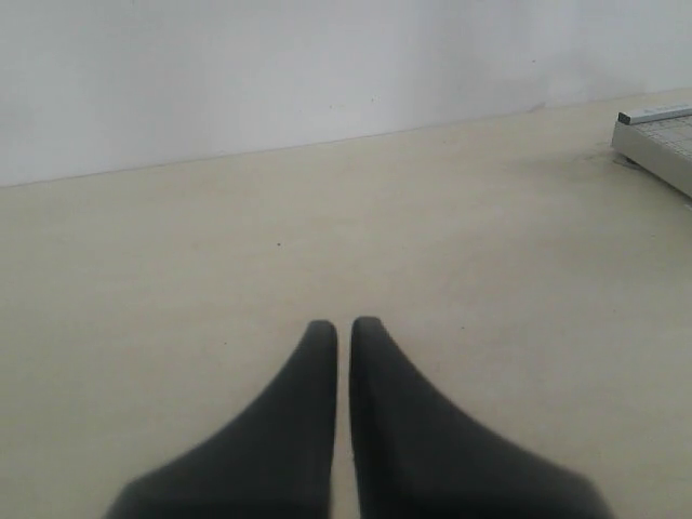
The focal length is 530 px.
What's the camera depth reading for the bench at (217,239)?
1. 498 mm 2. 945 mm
1

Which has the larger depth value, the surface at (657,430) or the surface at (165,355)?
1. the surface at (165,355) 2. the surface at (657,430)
1

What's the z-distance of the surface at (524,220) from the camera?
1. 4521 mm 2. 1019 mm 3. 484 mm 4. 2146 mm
3

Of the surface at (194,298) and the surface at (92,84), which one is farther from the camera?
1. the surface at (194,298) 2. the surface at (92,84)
2

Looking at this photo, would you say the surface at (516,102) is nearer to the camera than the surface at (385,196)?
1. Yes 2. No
2

